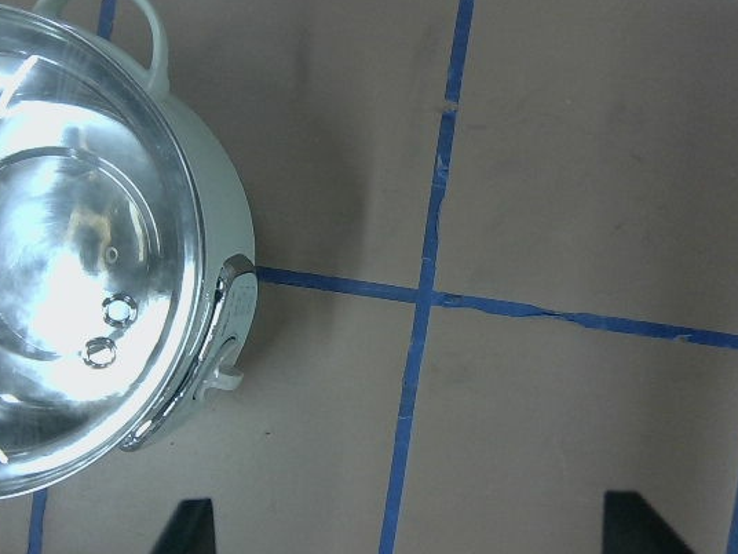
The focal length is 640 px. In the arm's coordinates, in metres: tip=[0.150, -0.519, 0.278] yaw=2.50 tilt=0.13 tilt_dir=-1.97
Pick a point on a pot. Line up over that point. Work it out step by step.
Pot: at (83, 212)
Where the gripper would land: (388, 375)
Error right in the picture ≈ -0.191 m
Error up in the picture ≈ 0.110 m
Picture right, in the arm's axes = (cos(yaw), sin(yaw)) = (cos(2.50), sin(2.50)) = (-0.801, 0.598)
Picture up, in the arm's axes = (-sin(yaw), cos(yaw)) = (-0.598, -0.801)
Move = error right × picture right + error up × picture up = -0.191 × (-0.801, 0.598) + 0.110 × (-0.598, -0.801) = (0.087, -0.202) m
Goal = tip + move = (0.150, -0.519) + (0.087, -0.202) = (0.237, -0.721) m
Distance to move = √(0.087² + (-0.202)²) = 0.220 m
Lined up before moving (within 0.02 m)? 0.220 ≥ 0.02, so no
